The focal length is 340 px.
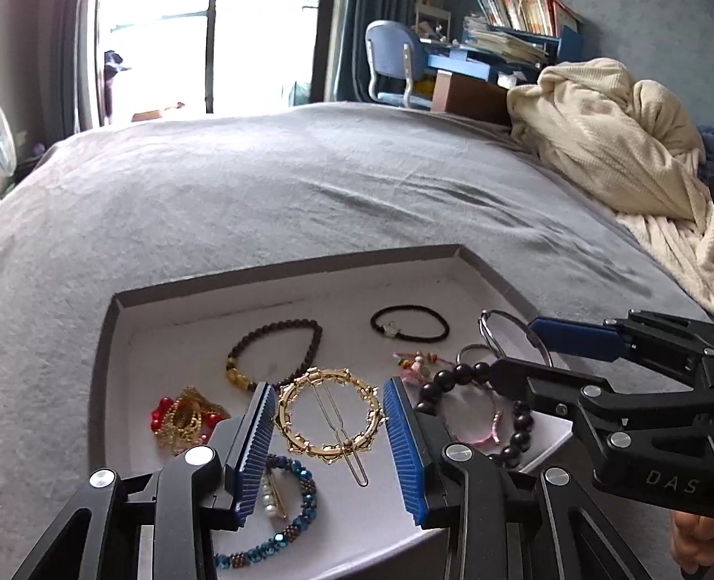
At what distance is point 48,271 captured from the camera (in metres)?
0.23

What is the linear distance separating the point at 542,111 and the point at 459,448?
3.976 feet

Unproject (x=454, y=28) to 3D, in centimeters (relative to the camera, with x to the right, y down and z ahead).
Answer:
(71.6, -182.7, 177.1)

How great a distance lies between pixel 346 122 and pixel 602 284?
0.70 m

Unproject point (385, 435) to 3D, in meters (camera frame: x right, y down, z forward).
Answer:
(0.017, 0.082, 0.180)

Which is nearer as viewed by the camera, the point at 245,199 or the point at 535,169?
the point at 245,199

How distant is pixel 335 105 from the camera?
2.974 ft

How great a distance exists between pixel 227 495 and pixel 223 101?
9.020ft

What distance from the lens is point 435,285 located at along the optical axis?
12.02 inches

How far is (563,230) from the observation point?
0.52 m

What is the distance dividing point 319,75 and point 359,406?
255.8 cm

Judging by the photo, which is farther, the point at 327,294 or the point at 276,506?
the point at 327,294

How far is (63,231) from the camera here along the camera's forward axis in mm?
288

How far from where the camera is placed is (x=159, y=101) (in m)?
2.08

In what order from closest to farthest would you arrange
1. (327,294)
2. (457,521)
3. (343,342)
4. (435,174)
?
(457,521), (343,342), (327,294), (435,174)

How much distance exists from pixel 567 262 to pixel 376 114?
715 millimetres

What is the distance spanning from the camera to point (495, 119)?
1.10m

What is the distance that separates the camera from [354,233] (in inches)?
14.31

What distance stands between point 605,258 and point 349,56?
2110 mm

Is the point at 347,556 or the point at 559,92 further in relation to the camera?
the point at 559,92

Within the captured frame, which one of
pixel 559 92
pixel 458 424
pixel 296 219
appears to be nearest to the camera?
pixel 458 424

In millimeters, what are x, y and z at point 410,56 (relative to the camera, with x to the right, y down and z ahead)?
(229, -918, 1095)

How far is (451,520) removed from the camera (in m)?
0.06
